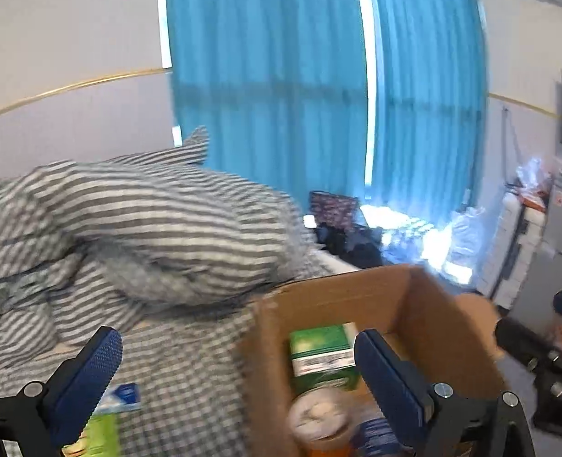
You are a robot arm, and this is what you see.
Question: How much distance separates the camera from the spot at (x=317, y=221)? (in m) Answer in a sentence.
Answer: Its depth is about 2.042 m.

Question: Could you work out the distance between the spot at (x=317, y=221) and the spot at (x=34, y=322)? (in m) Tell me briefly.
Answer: approx 1.844 m

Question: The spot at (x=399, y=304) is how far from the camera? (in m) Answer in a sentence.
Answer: Its depth is about 0.425 m.

